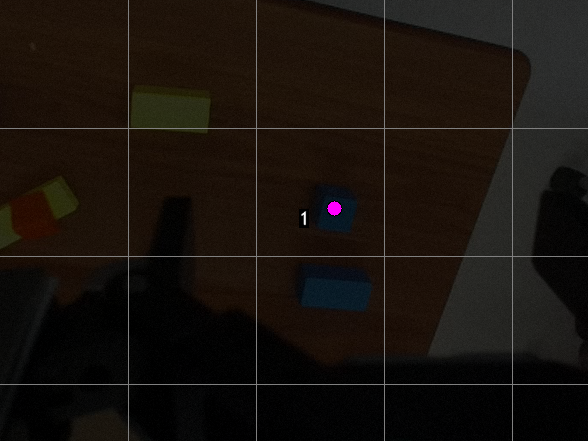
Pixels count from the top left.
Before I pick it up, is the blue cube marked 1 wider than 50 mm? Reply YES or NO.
NO.
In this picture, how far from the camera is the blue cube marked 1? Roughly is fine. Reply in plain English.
Looks like 516 mm.
